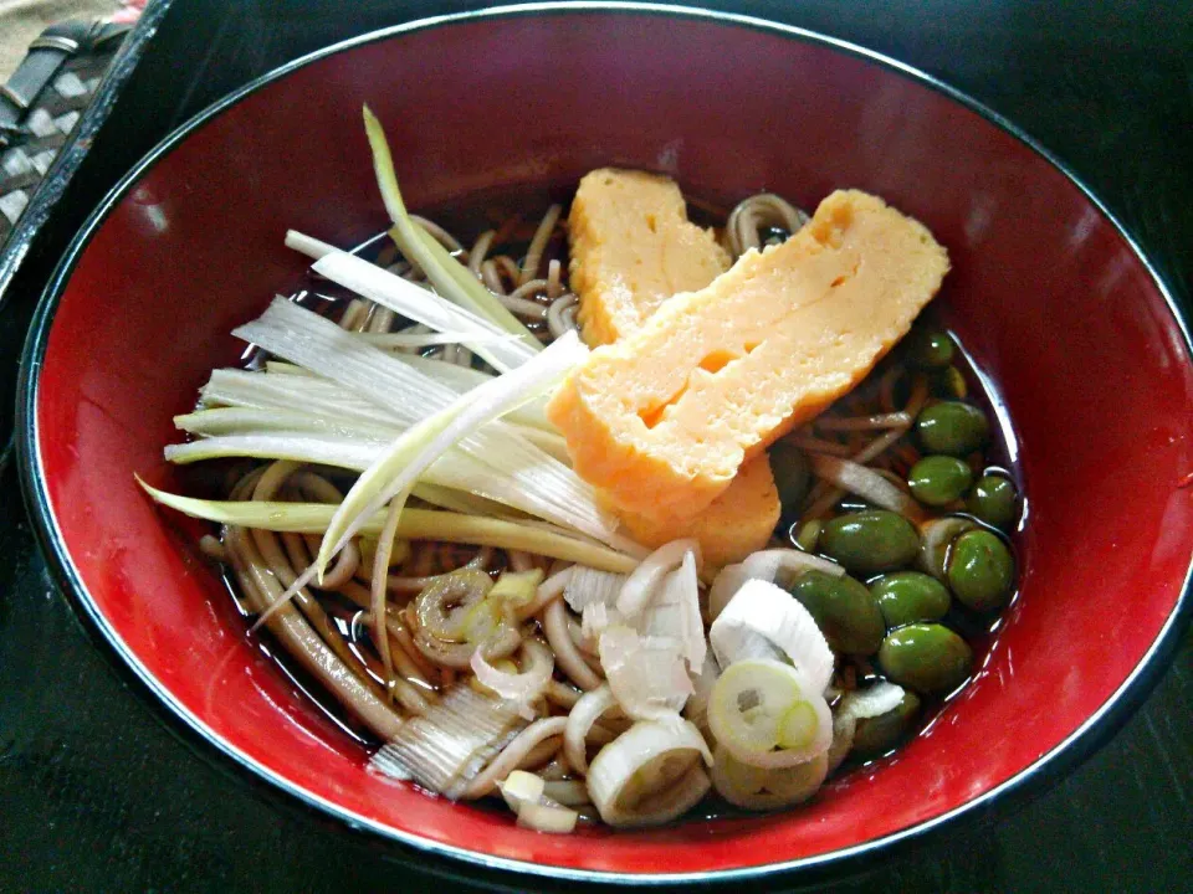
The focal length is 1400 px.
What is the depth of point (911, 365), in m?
0.242
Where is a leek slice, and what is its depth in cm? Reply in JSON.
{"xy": [443, 437], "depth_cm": 20.7}
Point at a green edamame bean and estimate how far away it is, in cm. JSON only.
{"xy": [870, 541], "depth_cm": 21.3}
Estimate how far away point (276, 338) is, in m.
0.232
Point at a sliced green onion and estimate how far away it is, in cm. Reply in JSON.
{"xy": [768, 714], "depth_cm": 18.9}
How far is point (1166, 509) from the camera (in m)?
0.201
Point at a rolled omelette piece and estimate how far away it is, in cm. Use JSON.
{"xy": [745, 358], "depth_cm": 21.6}
